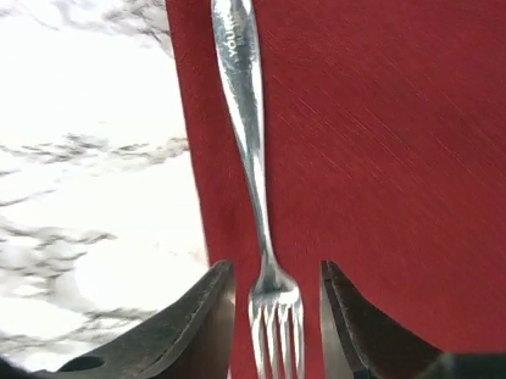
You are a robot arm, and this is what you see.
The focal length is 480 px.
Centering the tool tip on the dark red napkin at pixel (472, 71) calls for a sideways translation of 3.0 inches right.
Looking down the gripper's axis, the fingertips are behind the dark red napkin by 3.2 inches.
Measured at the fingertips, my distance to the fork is 3.8 inches.
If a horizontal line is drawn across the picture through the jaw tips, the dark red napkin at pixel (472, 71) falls above it.
